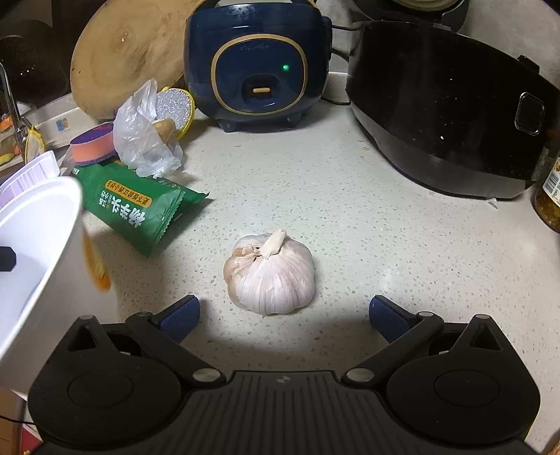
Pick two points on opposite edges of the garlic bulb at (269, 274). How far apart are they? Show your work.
True size ≈ 5.2 cm
Opposite edges: (226, 282), (314, 266)
Apparent size = √((314 − 226)² + (282 − 266)²) = 89 px
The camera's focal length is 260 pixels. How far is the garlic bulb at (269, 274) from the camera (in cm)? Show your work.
Distance from the camera = focal length × true size ÷ apparent size = 260 × 5.2 ÷ 89 = 15.2 cm
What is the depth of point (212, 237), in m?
0.197
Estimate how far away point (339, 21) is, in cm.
37.9
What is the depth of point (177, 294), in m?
0.160
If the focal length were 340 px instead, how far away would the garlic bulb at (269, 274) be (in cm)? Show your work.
Distance from the camera = focal length × true size ÷ apparent size = 340 × 5.2 ÷ 89 = 19.9 cm
